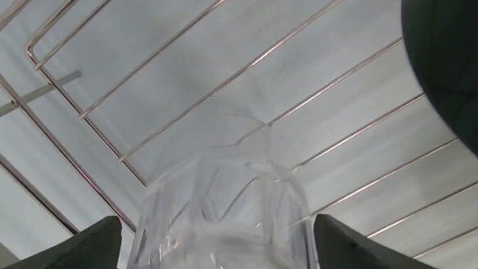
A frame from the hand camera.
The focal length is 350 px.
(1) How far forward until the jaws are level with the dish rack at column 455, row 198? (in inches) Leave out the unit.
Solution: 1.7
(2) How far left or right should I steer the arm to line up with the dish rack? (in inches) Leave out the unit. Use signs: + is right.
Solution: +5.7
